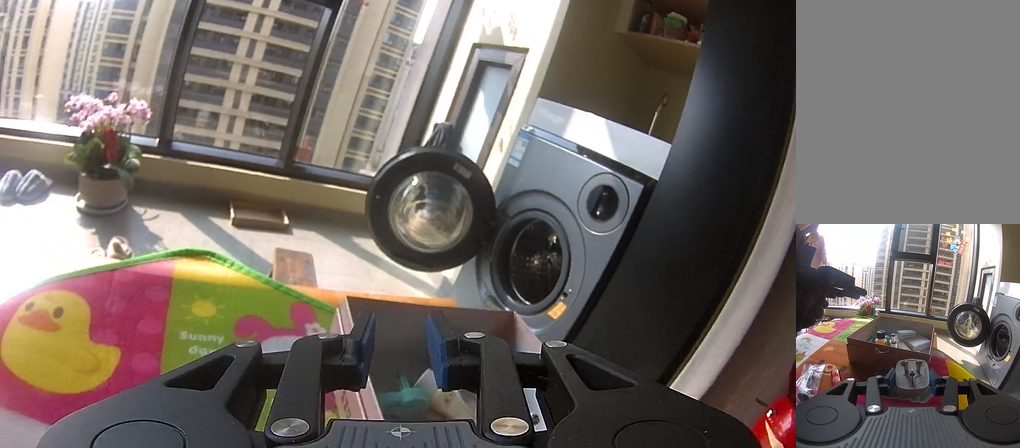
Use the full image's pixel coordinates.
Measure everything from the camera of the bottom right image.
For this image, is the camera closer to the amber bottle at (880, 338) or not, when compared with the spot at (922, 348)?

yes

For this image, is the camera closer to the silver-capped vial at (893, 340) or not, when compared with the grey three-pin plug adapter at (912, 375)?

no

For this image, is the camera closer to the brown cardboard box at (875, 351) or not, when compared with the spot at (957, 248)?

yes

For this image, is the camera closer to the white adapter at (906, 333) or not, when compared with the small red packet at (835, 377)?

no

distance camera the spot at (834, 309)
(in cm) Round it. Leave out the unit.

222

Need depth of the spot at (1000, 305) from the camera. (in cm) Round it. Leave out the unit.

99

